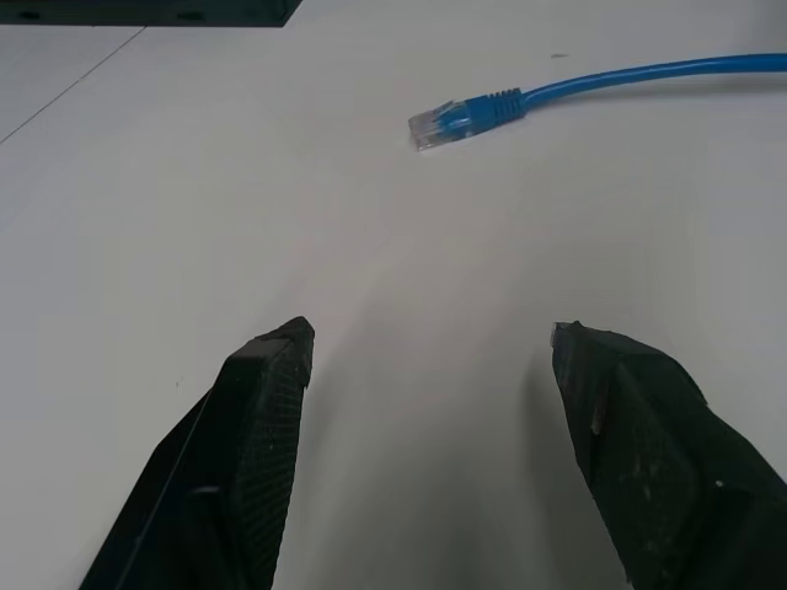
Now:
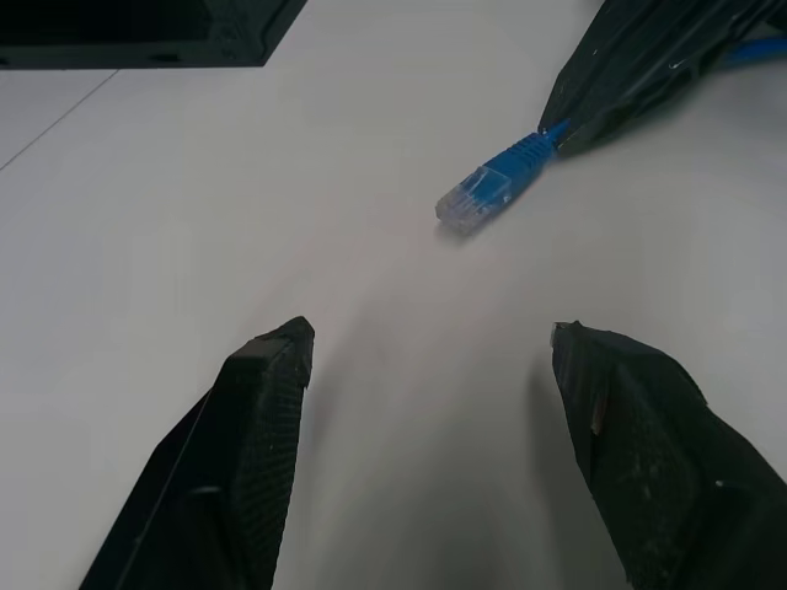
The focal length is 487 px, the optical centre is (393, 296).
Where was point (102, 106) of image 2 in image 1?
[128, 61]
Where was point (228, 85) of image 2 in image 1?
[249, 43]
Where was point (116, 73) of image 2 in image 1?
[141, 30]
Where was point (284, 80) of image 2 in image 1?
[303, 40]
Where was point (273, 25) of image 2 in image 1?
out of view
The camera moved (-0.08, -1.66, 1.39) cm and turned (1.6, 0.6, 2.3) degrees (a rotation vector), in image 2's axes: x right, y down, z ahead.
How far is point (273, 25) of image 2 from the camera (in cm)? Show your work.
In image 1: out of view, so can't triangulate
Depth ~ 23.4 cm
